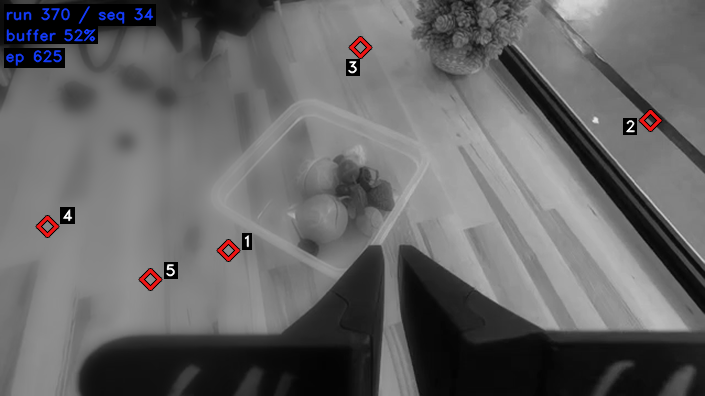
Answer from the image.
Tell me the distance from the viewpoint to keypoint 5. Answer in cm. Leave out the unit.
36.7
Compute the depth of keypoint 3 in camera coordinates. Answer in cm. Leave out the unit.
59.8
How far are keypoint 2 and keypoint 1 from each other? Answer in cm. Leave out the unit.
231.8
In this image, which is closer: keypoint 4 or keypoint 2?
keypoint 4
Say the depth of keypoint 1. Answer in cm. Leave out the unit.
38.6
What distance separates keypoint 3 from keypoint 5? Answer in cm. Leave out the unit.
46.5
